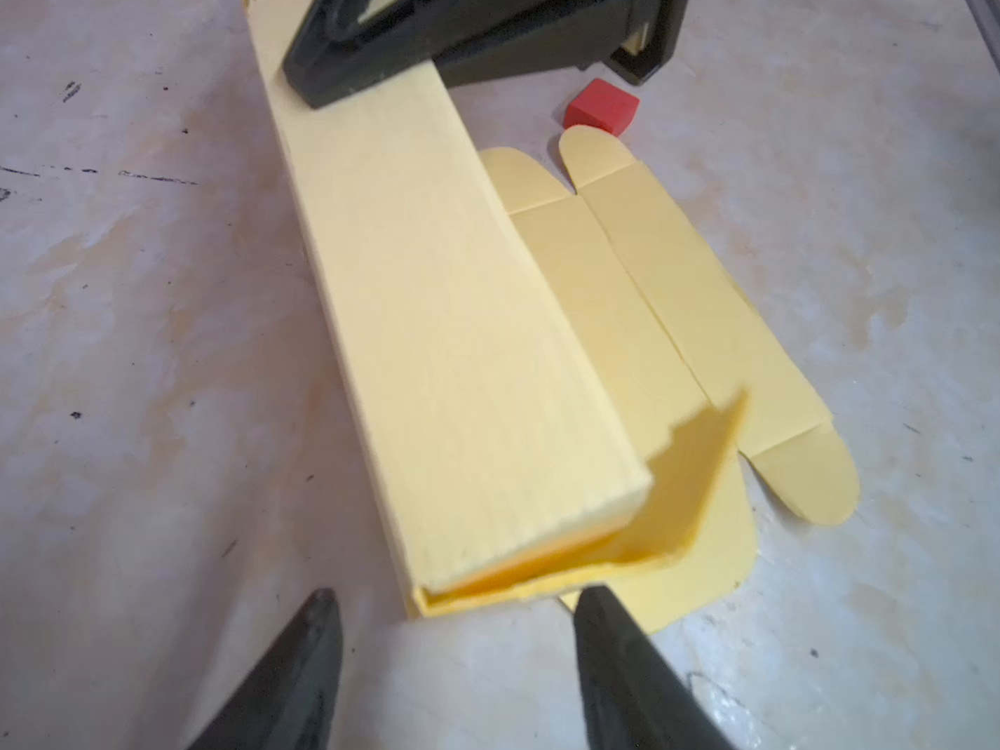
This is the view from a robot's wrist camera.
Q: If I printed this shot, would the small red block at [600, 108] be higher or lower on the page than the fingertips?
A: higher
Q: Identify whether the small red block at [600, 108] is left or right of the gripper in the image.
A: right
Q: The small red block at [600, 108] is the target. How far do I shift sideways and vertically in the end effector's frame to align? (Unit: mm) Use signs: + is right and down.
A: 83, -79
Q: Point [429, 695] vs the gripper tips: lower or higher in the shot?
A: lower
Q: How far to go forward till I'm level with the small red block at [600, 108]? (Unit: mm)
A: 231
